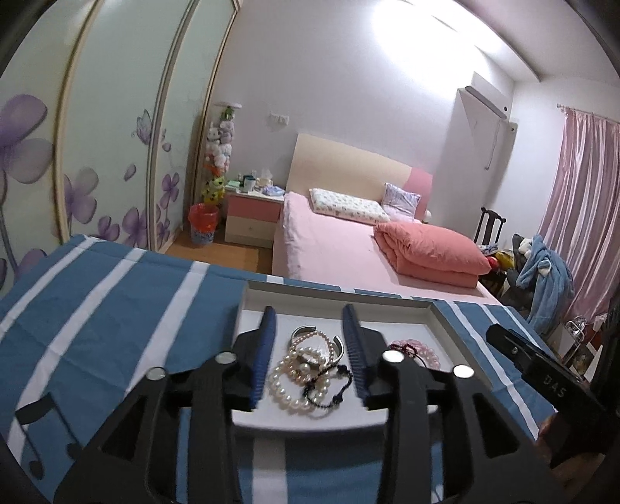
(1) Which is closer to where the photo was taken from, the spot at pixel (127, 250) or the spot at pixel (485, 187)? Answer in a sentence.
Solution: Comparing the spot at pixel (127, 250) and the spot at pixel (485, 187), the smaller distance from the camera belongs to the spot at pixel (127, 250).
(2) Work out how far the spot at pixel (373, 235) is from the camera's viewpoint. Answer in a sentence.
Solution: The spot at pixel (373, 235) has a depth from the camera of 1.72 m.
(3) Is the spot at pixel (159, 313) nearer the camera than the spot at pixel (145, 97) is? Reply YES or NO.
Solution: YES
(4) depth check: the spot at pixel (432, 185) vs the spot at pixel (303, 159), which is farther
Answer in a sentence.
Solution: Of the spot at pixel (432, 185) and the spot at pixel (303, 159), the more distant from the viewpoint is the spot at pixel (432, 185).
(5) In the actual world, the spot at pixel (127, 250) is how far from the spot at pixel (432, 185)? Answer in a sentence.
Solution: Taking depth into account, the spot at pixel (127, 250) and the spot at pixel (432, 185) are 2.70 m apart.
